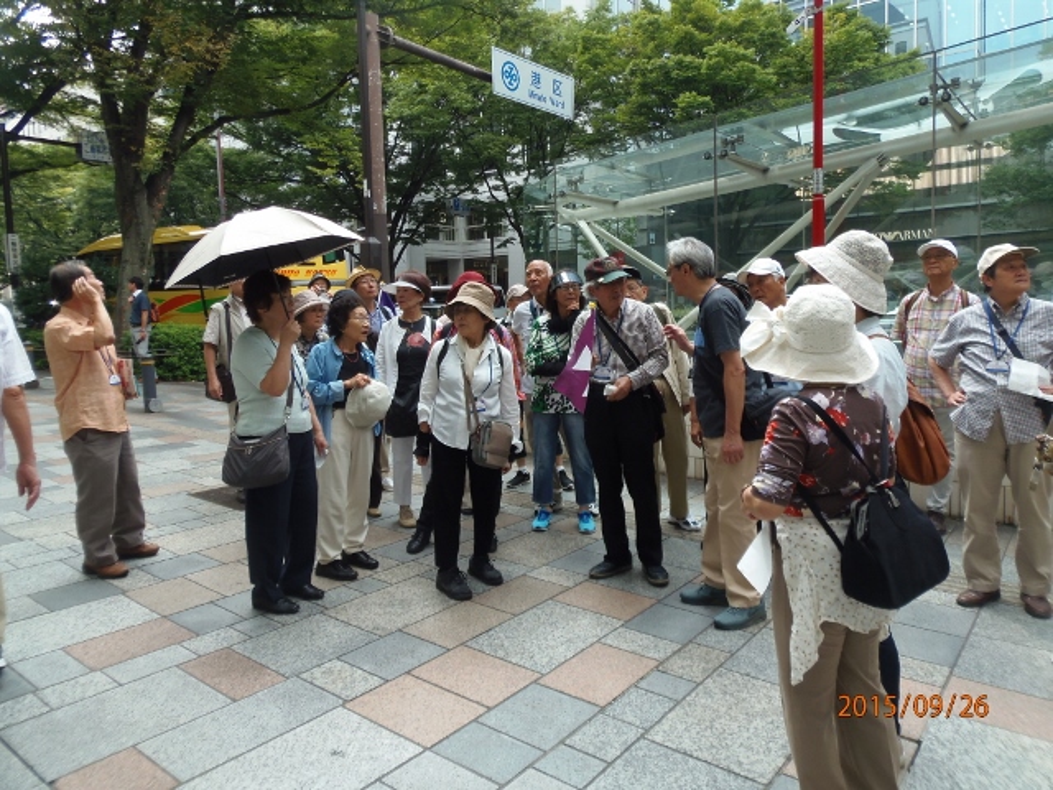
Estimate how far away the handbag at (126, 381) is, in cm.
420.0
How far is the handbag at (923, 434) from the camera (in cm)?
240.0
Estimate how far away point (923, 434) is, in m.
2.33
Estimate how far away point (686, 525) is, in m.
4.57
